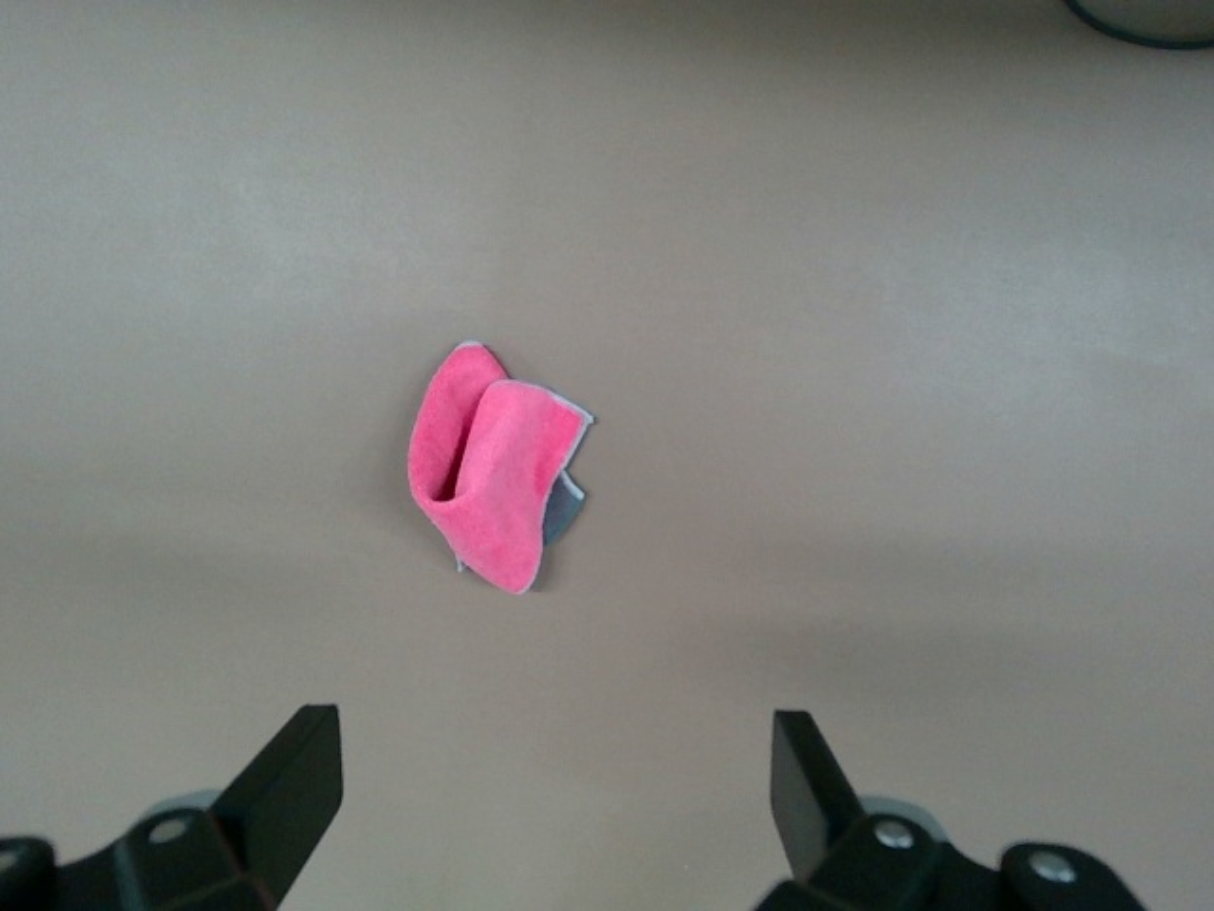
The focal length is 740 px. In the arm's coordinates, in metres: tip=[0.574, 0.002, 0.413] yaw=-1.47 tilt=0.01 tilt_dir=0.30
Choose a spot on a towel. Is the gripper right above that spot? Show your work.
Towel: at (496, 441)
Spot straight below the gripper: (593, 476)
Offset right in the image ≈ -0.068 m
Offset up in the image ≈ 0.033 m
Image right, in the arm's axes = (cos(yaw), sin(yaw)) = (cos(-1.47), sin(-1.47)) = (0.101, -0.995)
Image up, in the arm's axes = (-sin(yaw), cos(yaw)) = (0.995, 0.101)
Move = offset right × image right + offset up × image up = -0.068 × (0.101, -0.995) + 0.033 × (0.995, 0.101) = (0.026, 0.071) m
Goal = tip + move = (0.574, 0.002) + (0.026, 0.071) = (0.600, 0.073) m
Distance to move = √(0.026² + 0.071²) = 0.076 m
Lined up (within 0.02 m)? 0.076 ≥ 0.02, so no
